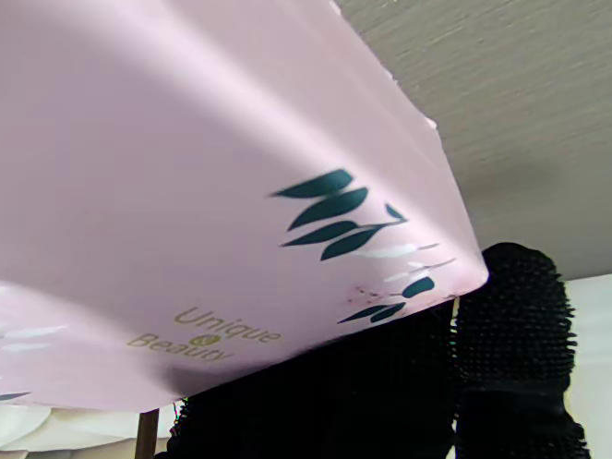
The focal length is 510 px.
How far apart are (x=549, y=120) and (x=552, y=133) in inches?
0.52

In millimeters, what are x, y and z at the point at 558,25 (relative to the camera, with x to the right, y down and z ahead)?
(86, -70, 191)

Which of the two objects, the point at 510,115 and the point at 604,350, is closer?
the point at 510,115

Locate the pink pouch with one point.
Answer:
(88, 188)

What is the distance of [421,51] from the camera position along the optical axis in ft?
0.654

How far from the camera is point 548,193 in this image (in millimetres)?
307

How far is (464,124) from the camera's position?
0.243 m

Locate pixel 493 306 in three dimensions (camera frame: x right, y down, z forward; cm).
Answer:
(3.7, 1.6, 10.6)

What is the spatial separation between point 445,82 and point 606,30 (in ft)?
0.180

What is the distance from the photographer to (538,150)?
264 millimetres

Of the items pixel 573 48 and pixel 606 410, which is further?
pixel 606 410

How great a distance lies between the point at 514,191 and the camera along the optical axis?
30.5 centimetres

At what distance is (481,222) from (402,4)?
0.643ft

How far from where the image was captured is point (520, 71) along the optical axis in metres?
0.212

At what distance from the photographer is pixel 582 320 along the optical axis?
420 mm

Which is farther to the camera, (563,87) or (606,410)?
(606,410)

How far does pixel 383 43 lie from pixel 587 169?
14.9cm

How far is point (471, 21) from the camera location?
18.7 cm
